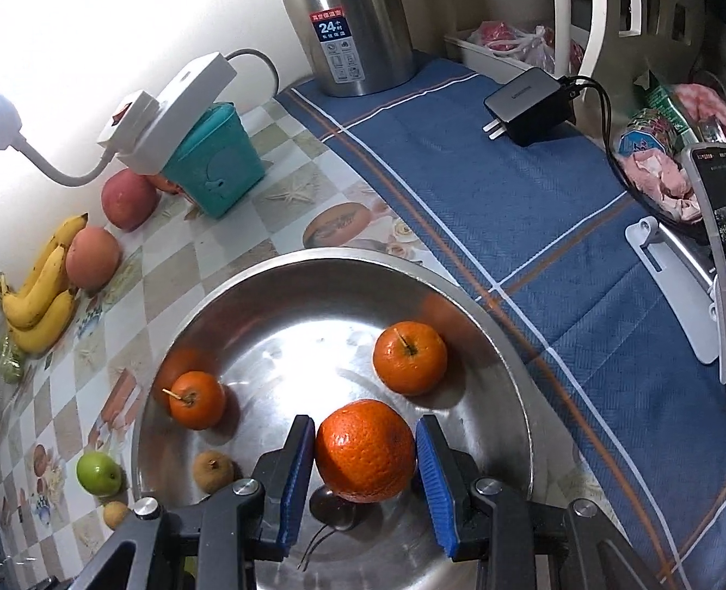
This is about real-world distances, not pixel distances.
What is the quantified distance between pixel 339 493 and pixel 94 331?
0.329 metres

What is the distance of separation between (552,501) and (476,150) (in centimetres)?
25.8

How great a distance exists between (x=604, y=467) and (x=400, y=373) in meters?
0.124

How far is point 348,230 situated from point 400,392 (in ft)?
0.415

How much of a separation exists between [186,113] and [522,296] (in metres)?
0.273

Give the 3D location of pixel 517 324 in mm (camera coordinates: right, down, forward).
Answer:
(88, 15, 175)

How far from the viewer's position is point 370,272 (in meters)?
0.181

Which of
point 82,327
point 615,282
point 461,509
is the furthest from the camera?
point 82,327

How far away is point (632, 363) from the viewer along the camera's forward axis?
0.145 meters

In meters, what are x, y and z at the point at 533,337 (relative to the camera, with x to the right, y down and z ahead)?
(0.096, 0.021, 0.169)

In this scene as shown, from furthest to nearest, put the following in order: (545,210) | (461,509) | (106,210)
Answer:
(106,210) → (545,210) → (461,509)

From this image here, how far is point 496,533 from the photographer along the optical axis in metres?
0.055

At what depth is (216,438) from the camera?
18.6cm

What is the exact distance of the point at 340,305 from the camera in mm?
199

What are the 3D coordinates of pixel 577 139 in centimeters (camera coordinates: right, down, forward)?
(19.6, -15.2, 23.8)

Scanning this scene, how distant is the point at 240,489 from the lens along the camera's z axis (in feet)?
0.228

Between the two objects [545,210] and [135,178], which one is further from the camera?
[135,178]

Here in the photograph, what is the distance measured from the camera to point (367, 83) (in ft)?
1.076

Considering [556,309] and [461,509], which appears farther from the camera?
[556,309]

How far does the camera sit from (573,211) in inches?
7.96

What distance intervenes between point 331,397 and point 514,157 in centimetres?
23.1

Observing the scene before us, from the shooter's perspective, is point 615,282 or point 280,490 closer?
point 280,490

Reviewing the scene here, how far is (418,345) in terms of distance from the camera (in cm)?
15.3
